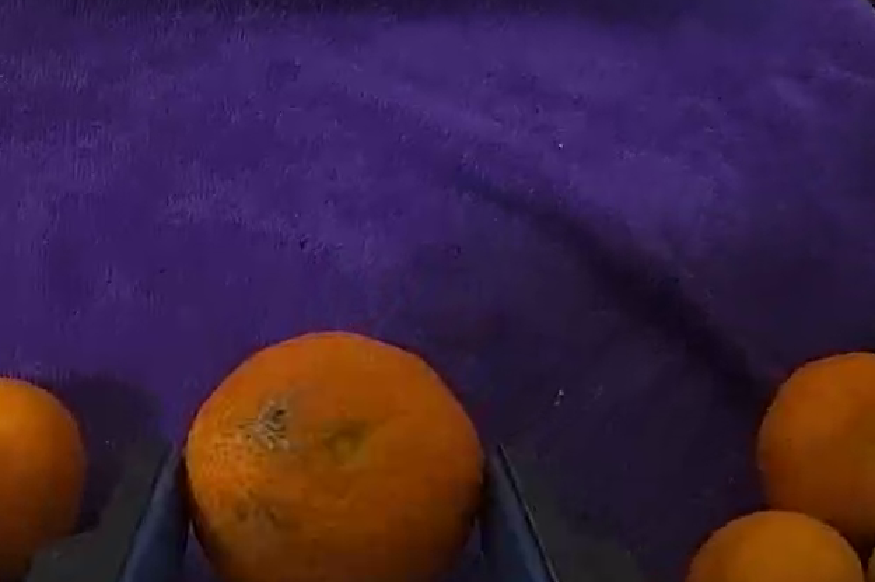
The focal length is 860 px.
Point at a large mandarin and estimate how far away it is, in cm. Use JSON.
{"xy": [336, 470], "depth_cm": 10.4}
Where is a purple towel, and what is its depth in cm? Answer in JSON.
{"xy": [291, 143], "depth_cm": 20.3}
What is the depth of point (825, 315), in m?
0.190
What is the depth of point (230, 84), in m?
0.212
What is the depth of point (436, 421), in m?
0.112
